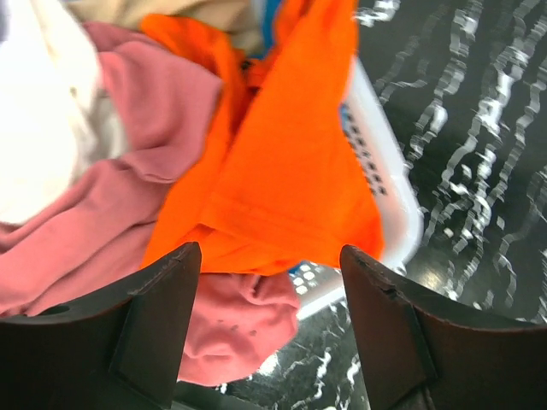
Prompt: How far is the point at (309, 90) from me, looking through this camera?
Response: I'd say 0.20 m.

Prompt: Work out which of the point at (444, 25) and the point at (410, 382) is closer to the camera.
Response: The point at (410, 382), it seems.

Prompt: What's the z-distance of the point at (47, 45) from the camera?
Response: About 0.19 m from the camera.

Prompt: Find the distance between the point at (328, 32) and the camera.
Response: 0.20 m or so.

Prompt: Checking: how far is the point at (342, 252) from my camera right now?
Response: Maybe 0.15 m.

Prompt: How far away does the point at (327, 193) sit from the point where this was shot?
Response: Somewhere near 0.21 m.

